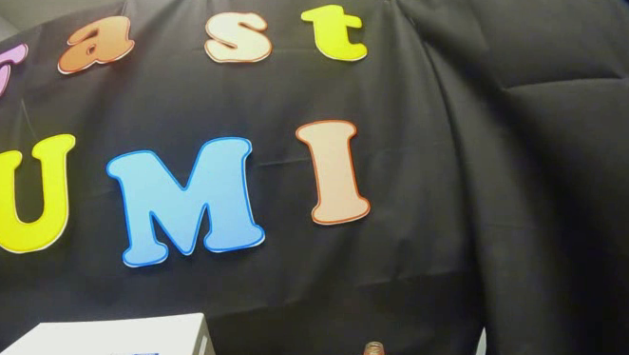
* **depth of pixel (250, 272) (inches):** 27.8
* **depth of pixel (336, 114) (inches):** 32.2
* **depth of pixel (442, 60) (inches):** 29.9
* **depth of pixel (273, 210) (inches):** 29.1
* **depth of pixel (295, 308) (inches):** 28.2
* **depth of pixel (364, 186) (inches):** 31.7
